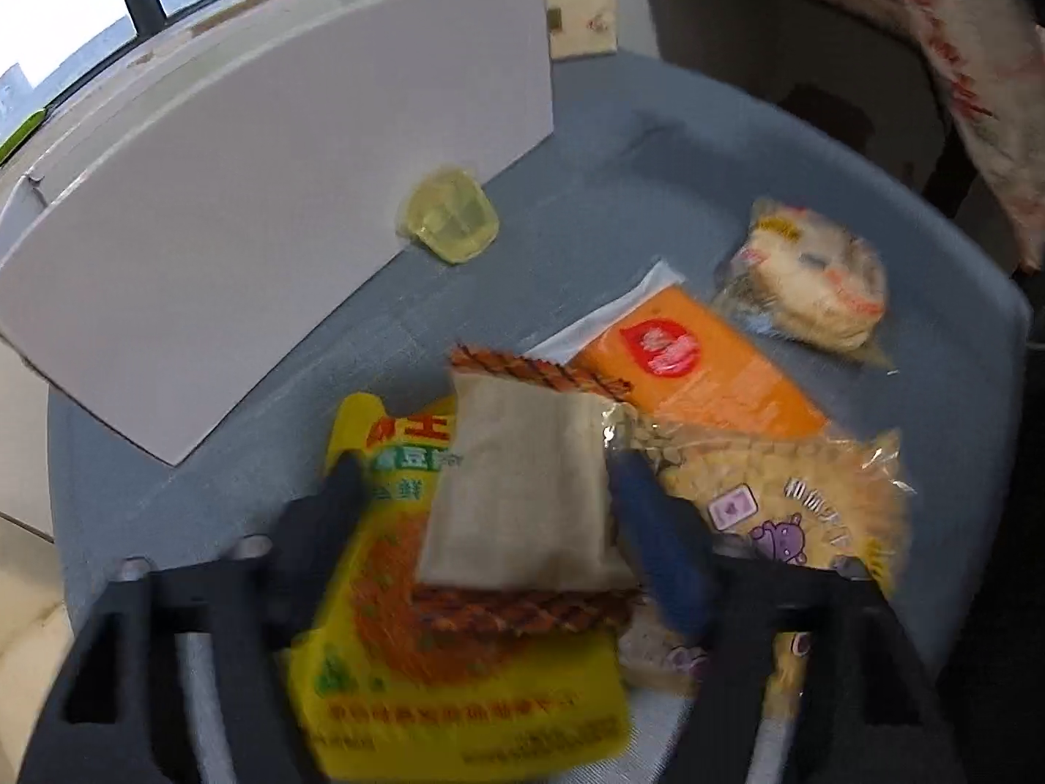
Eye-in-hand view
(1) If the gripper always grabs whichever remaining object is closest to the camera, would it grab the round bun packet at x=817, y=279 later than the purple cartoon?
[A] no
[B] yes
Solution: [B]
(2) If this photo were turned upside down, would the round bun packet at x=817, y=279 show up to the left or right of the jelly cup?
[A] right
[B] left
Solution: [B]
(3) Which would a lidar pulse from the camera bounce back from sooner: the purple cartoon or the orange packet at x=707, y=374?
[A] the orange packet
[B] the purple cartoon
Solution: [B]
(4) If your gaze crosses the photo side to side and lands on the purple cartoon later than the jelly cup, which edge is it heading toward, right or left?
[A] left
[B] right
Solution: [B]
(5) Sliding the white box at x=268, y=213 straight sideways out of the frame, which way is the shorter trip, left or right?
[A] right
[B] left
Solution: [B]
